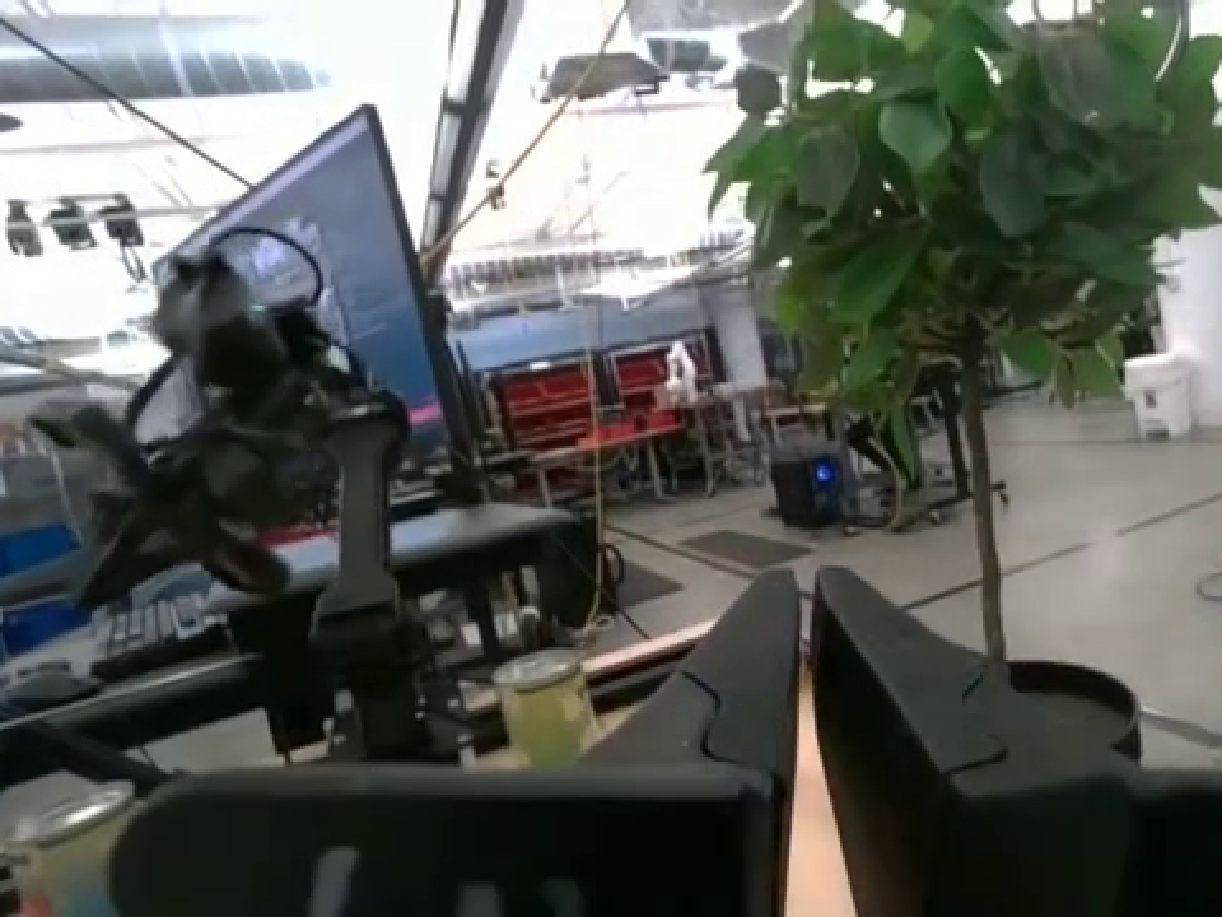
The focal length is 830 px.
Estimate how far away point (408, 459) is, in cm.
109.5
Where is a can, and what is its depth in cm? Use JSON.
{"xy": [540, 678], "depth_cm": 61.3}
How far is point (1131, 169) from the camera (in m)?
0.311
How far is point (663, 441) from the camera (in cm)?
563.2
